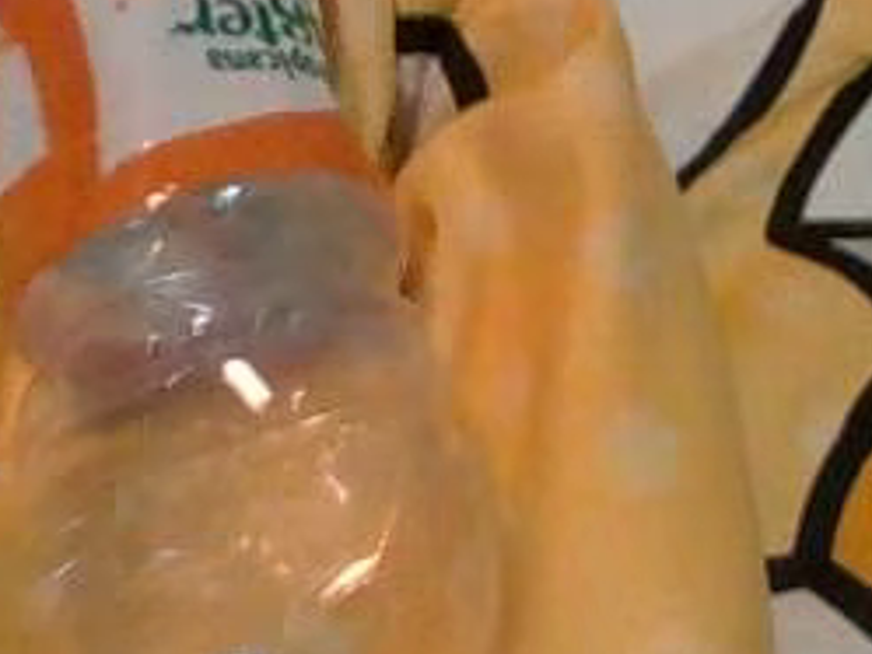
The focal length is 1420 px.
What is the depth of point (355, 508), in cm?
16.9
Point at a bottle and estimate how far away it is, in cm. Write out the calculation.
Location: (257, 491)
Edges: (22, 404), (396, 288)
Size in the image = √((396 − 22)² + (404 − 288)²) = 392 px
Real size ≈ 4.9 cm
Distance = focal length × real size ÷ size in the image = 1420 × 4.9 ÷ 392 = 17.8 cm
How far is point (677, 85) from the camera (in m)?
0.261
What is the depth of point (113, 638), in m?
0.159
